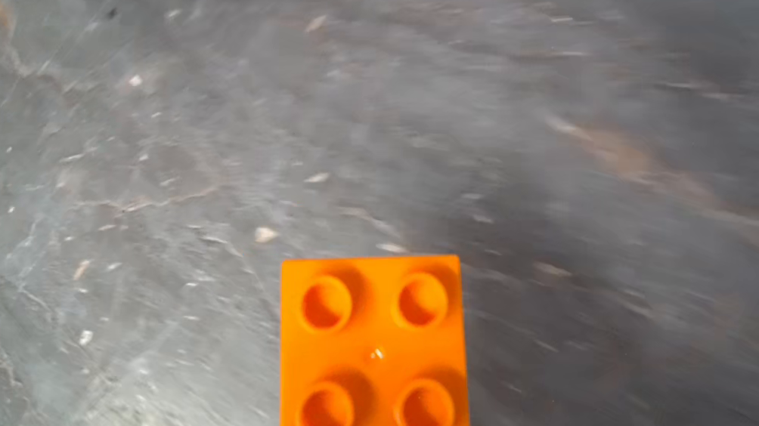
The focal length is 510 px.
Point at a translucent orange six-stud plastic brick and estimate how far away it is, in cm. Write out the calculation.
Position in the image: (373, 340)
Opposite edges: (281, 423), (468, 417)
Size in pixels = √((468 - 281)² + (423 - 417)²) = 187 px
True size ≈ 3.1 cm
Depth = focal length × true size / size in pixels = 510 × 3.1 / 187 = 8.5 cm
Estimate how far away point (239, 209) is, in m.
0.17
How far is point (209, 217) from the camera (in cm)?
17.1
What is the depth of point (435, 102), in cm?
16.8
